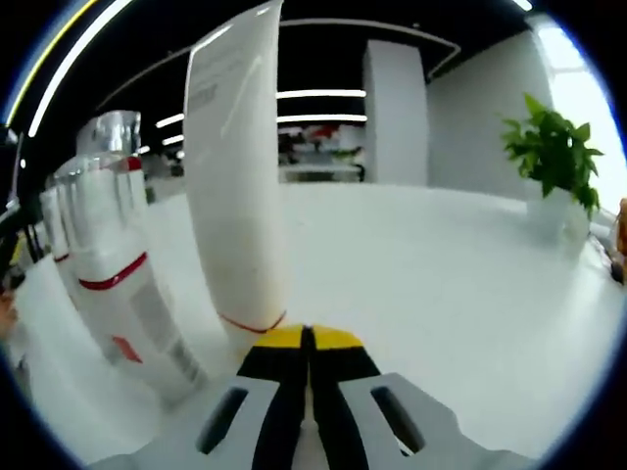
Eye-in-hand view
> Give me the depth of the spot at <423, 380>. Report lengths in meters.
0.088 metres.
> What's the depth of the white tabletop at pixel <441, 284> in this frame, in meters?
0.177 metres.
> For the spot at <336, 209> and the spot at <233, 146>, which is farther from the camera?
The spot at <336, 209>.
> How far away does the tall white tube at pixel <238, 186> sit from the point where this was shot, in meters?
0.077 metres.
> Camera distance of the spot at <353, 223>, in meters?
0.360 metres.
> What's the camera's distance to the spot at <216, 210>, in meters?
0.079 metres.
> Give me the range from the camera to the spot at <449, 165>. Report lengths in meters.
2.625 metres.
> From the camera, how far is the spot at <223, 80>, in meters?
0.061 metres.
